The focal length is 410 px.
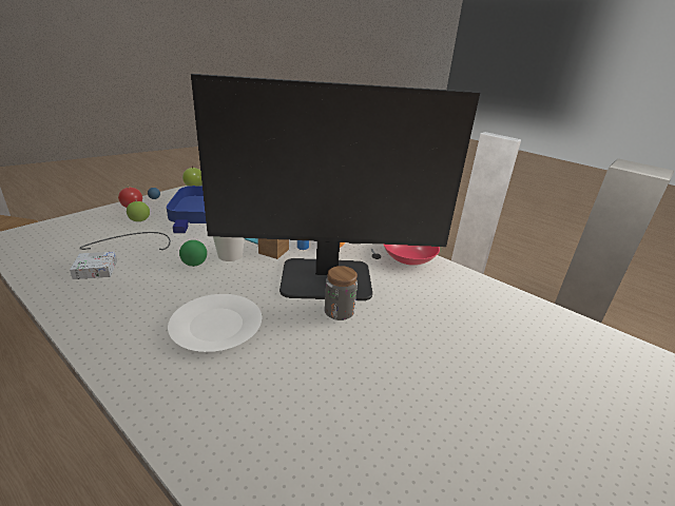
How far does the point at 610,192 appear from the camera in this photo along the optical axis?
145.0cm

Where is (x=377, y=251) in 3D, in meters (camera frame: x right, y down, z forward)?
(0.112, -0.004, 1.171)

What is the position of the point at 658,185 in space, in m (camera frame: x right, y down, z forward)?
(1.056, -0.224, 1.353)

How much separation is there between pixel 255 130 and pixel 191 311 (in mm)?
401

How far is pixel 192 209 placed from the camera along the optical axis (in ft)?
4.371

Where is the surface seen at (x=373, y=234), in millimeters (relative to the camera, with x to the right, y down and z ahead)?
(85, -43, 962)

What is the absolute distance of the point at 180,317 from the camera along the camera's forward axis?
0.848m

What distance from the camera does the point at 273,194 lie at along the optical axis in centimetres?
90.7

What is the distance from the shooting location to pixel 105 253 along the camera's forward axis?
101.6 centimetres

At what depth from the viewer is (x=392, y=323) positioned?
89.5cm

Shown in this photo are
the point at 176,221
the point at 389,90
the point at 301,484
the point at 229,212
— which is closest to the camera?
the point at 301,484

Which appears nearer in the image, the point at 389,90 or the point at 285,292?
the point at 389,90

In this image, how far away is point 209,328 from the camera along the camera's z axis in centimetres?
83.6

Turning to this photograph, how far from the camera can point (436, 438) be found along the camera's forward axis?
65.1cm

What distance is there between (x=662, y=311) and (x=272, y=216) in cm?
225.9

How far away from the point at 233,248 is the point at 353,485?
2.136 ft

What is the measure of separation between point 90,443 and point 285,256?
0.904 metres

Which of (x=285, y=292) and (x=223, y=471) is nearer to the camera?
(x=223, y=471)

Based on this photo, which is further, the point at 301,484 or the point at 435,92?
the point at 435,92

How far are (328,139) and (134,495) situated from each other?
3.734 ft

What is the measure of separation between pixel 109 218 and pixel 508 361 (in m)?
1.159

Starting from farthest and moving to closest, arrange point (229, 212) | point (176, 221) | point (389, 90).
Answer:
point (176, 221) → point (229, 212) → point (389, 90)

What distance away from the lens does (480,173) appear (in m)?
2.089
